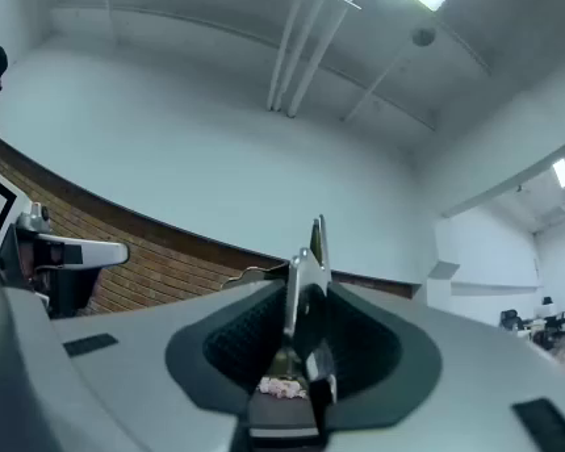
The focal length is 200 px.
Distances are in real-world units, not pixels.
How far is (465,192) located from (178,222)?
2.464 meters

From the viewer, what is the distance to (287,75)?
1.388m

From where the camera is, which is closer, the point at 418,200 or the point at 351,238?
the point at 351,238

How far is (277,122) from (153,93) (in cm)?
124.5

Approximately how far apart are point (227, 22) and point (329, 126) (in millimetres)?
1513

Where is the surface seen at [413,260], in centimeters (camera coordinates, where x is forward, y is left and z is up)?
(173.4, -126.9, -39.0)

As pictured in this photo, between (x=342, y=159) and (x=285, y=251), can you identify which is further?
(x=342, y=159)

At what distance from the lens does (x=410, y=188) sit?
2.015 m

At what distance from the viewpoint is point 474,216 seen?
2310 millimetres

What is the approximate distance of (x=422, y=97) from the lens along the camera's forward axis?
1649 mm

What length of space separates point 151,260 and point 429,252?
234.1 centimetres

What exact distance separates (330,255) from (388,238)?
65.3 cm

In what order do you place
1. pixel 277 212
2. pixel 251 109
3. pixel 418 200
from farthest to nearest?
pixel 418 200
pixel 251 109
pixel 277 212

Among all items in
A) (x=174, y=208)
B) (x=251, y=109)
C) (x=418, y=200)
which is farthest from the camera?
(x=418, y=200)

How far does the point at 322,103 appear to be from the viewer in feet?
6.219

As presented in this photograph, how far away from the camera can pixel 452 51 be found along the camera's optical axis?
3.330 ft

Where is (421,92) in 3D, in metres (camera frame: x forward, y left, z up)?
(1.598, -1.579, 1.479)

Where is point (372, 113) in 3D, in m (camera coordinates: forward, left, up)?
(1.862, -1.017, 1.257)

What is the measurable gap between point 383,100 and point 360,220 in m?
1.320

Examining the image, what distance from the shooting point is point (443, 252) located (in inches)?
62.16

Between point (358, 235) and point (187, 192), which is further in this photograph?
point (358, 235)

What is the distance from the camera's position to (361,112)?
1884 millimetres

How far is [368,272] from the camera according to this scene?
1.566m
